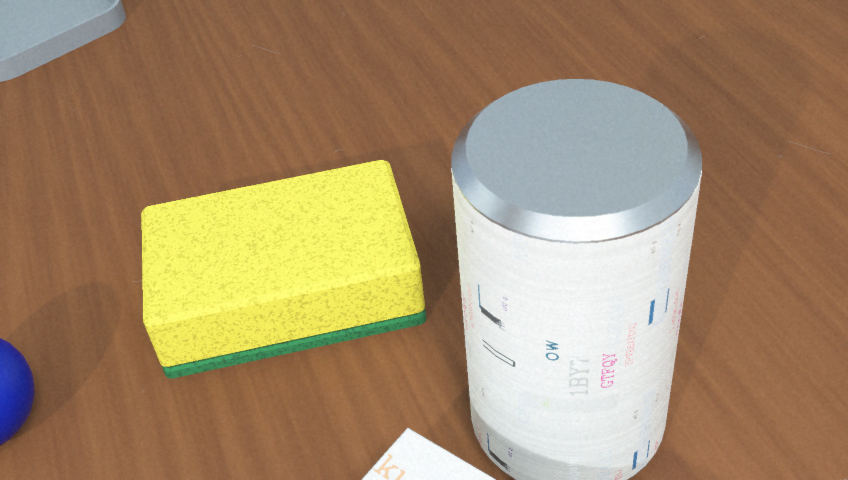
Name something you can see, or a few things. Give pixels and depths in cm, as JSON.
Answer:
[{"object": "can", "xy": [573, 274], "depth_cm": 25.5}]

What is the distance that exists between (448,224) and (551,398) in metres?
0.15

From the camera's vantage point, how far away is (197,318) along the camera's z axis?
1.179 feet

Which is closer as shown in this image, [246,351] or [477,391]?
[477,391]

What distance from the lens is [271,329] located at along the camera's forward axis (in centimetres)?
37.1

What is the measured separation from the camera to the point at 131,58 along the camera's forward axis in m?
0.54

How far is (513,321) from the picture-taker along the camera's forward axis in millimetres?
276

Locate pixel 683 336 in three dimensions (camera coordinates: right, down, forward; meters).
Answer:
(0.096, 0.036, 0.374)

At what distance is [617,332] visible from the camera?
0.27 m

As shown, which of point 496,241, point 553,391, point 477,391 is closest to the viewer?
point 496,241

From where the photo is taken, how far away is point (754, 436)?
0.34 metres

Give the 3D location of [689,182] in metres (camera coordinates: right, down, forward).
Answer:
(0.067, -0.015, 0.256)

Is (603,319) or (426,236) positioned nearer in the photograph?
(603,319)

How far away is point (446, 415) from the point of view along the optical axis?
35.7 centimetres

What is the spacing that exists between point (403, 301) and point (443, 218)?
6.5 cm

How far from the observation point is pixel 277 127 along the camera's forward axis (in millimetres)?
486

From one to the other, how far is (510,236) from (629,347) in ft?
0.17

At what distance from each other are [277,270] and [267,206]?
3.6 cm
